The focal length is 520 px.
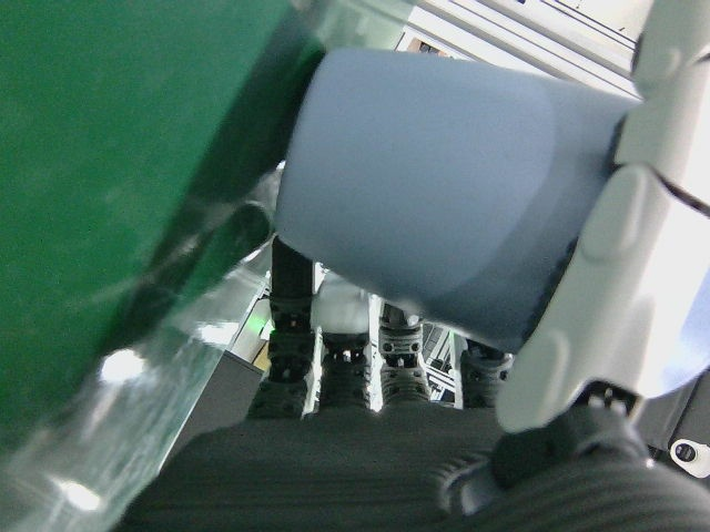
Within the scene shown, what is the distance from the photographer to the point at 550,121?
102 millimetres

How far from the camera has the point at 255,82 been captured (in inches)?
3.22

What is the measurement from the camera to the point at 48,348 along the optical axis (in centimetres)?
6.4

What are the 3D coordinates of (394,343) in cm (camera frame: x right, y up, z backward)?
(1.4, -2.8, -19.6)

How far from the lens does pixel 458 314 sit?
0.380ft

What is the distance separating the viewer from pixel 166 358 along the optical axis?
0.12 metres

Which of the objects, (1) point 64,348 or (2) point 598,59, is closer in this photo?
(1) point 64,348

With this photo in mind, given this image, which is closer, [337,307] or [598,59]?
[337,307]

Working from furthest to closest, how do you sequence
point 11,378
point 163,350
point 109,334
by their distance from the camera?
point 163,350 → point 109,334 → point 11,378

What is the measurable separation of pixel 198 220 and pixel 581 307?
6.4 cm

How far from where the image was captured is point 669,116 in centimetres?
7.5

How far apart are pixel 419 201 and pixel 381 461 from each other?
0.05 m

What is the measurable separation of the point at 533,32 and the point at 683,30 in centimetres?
43.6

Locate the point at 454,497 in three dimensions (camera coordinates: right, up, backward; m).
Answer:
(0.014, -0.033, -0.075)

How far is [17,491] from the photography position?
7.9 centimetres

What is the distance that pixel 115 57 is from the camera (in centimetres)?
4.7

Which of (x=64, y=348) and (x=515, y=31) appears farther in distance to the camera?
(x=515, y=31)

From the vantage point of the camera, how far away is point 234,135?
0.281 ft

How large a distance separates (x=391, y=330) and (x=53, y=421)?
131mm

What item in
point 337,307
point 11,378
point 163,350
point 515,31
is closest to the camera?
point 11,378

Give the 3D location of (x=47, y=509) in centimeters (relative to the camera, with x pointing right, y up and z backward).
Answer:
(-5.9, -4.5, -9.7)

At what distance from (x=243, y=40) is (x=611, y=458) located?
0.07 metres
